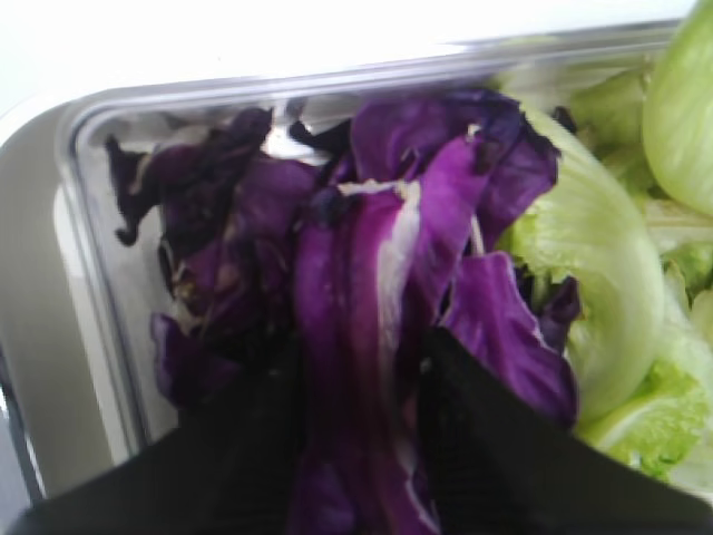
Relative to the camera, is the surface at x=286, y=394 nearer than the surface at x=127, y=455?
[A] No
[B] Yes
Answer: [B] Yes
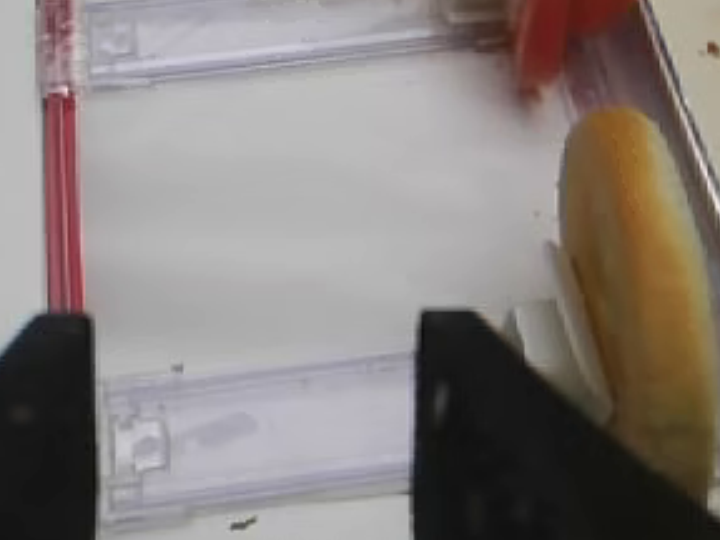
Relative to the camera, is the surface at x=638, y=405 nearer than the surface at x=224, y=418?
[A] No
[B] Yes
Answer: [B] Yes
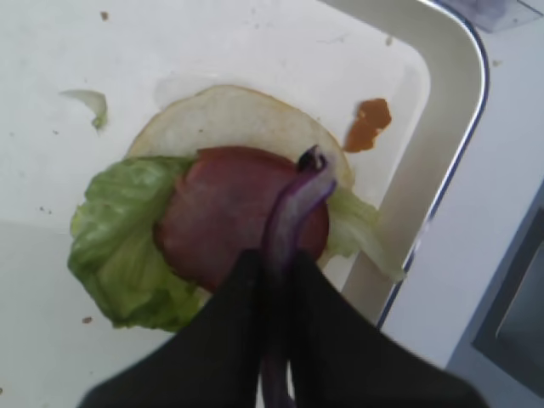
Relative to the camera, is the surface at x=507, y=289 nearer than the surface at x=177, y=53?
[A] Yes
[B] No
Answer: [B] No
